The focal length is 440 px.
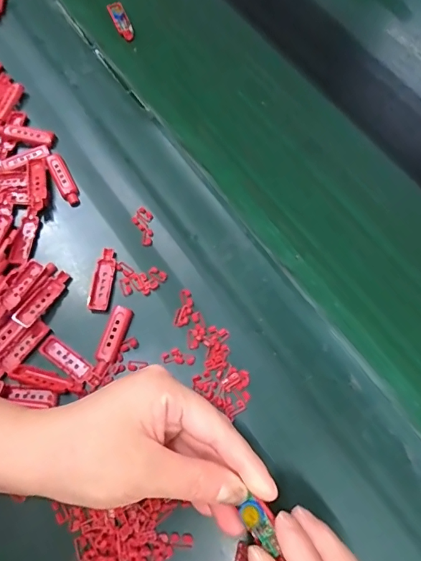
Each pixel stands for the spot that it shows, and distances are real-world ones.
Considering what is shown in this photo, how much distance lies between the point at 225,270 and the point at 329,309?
92mm

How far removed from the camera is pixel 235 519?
9.03 inches

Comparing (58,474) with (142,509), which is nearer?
(58,474)

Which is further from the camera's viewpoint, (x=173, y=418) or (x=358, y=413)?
(x=358, y=413)

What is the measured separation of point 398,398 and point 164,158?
0.914 feet

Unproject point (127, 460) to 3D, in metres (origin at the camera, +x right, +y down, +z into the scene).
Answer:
(-0.040, 0.086, 0.208)

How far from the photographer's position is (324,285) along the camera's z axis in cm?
37.4

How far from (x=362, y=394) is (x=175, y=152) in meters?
0.260

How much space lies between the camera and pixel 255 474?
226 mm

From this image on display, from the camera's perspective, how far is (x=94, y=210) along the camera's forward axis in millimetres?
387

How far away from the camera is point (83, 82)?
0.443 m

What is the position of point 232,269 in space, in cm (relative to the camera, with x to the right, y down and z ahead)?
(1.8, -0.9, 36.2)

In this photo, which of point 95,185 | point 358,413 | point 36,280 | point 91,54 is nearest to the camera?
point 358,413

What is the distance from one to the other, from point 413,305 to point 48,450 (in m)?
0.333

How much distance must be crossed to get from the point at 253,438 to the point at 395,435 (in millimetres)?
101

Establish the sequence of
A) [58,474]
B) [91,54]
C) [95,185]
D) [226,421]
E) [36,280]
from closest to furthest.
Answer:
[58,474]
[226,421]
[36,280]
[95,185]
[91,54]

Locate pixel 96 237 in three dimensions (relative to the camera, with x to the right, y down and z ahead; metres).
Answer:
(-0.098, -0.037, 0.377)

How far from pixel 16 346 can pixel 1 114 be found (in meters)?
0.232

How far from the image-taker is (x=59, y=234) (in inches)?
15.00

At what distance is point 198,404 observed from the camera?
22.7 cm

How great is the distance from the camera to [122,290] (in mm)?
358

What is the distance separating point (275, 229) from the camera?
383 millimetres
